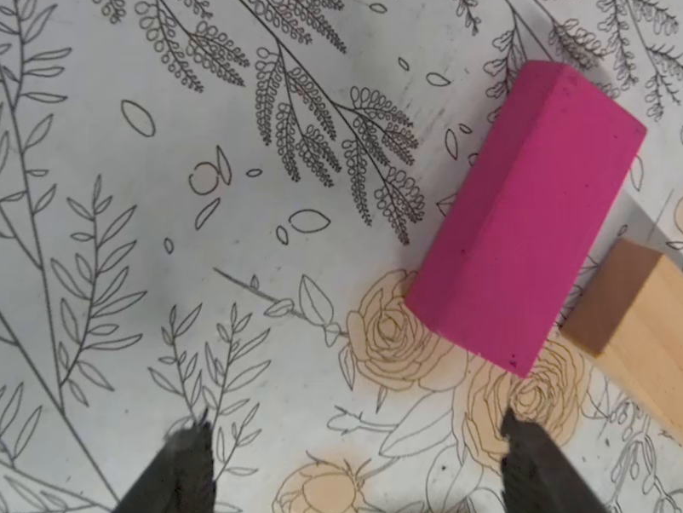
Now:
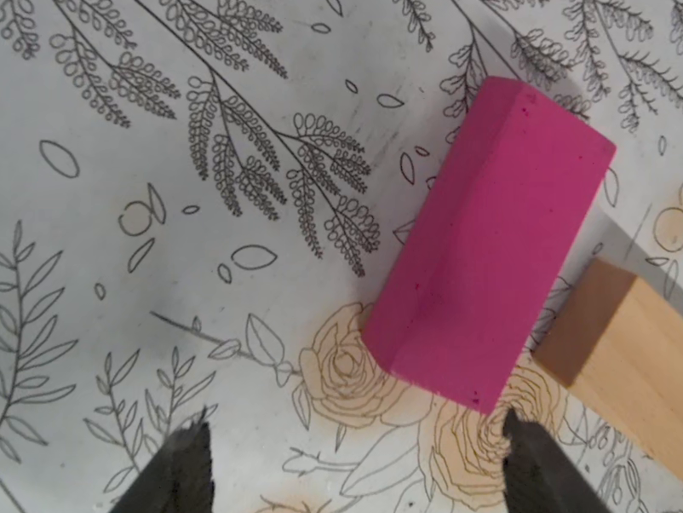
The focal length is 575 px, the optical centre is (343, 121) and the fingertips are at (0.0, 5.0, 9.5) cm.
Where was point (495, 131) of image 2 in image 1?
[534, 112]
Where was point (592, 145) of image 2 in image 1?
[625, 126]
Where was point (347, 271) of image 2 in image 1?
[393, 239]
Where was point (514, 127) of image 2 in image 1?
[554, 107]
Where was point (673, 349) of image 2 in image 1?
out of view
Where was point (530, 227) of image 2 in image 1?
[563, 205]
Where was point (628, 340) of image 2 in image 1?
[653, 315]
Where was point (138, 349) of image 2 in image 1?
[200, 303]
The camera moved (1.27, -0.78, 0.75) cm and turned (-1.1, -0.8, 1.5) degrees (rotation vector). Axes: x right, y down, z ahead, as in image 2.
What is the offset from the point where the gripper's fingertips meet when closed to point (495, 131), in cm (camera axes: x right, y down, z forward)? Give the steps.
Match in image 1: (534, 112)
Lens distortion: small
Corrected for the turn = (534, 112) rotated by (1.1, 0.8, -1.5) degrees = (543, 96)
Parallax in x = 543 − 495 = 48 px
Pixels from centre = 543 − 343 = 200 px
Depth = (focal length × move right − pixels from centre × move ahead) ÷ parallax = (575 × 1.27 − 200 × 0.75) ÷ 48 = (730.25 − 150) ÷ 48 = 580.25 ÷ 48 = 12.1 cm
Right of the camera = (x − centre x) × depth ÷ focal length = (495 − 343) × 12.1 ÷ 575 = 3.2 cm
Down from the camera = (y − centre y) × depth ÷ focal length = (131 − 121) × 12.1 ÷ 575 = 0.2 cm
From the fingertips = (right, down, depth) − fingertips = (3.2, 0.2, 12.1) − (0.0, 5.0, 9.5) = (3.2, -4.8, 2.6) cm
Between the fingers? no
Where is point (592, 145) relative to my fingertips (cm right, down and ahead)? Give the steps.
Match in image 1: (625, 126)
Lens distortion: small
Corrected for the turn = (625, 126) rotated by (1.1, 0.8, -1.5) degrees = (635, 107)
Parallax in x = 635 − 592 = 43 px
Pixels from centre = 635 − 343 = 292 px
Depth = (focal length × move right − pixels from centre × move ahead) ÷ parallax = (575 × 1.27 − 292 × 0.75) ÷ 43 = (730.25 − 219) ÷ 43 = 511.25 ÷ 43 = 11.9 cm
Right of the camera = (x − centre x) × depth ÷ focal length = (592 − 343) × 11.9 ÷ 575 = 5.2 cm
Down from the camera = (y − centre y) × depth ÷ focal length = (145 − 121) × 11.9 ÷ 575 = 0.5 cm
From the fingertips = (right, down, depth) − fingertips = (5.2, 0.5, 11.9) − (0.0, 5.0, 9.5) = (5.2, -4.5, 2.4) cm
Between the fingers? no
